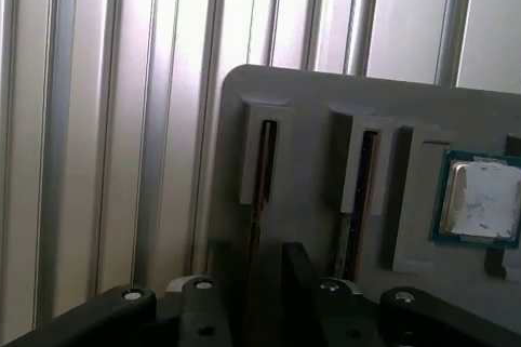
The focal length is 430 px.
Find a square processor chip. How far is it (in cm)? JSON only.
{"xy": [482, 189], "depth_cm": 16.3}
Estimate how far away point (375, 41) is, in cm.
17.4
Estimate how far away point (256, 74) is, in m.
0.165
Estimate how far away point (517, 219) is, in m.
0.167
